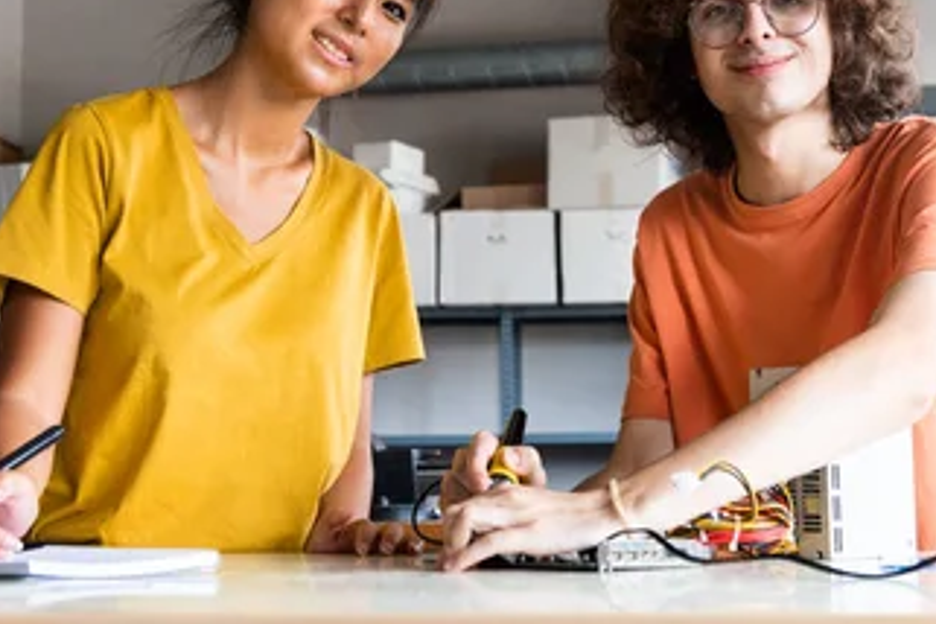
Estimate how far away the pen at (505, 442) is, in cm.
124.4
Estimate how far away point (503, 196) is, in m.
5.133
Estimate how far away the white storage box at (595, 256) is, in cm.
493.0
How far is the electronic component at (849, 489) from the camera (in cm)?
121.9
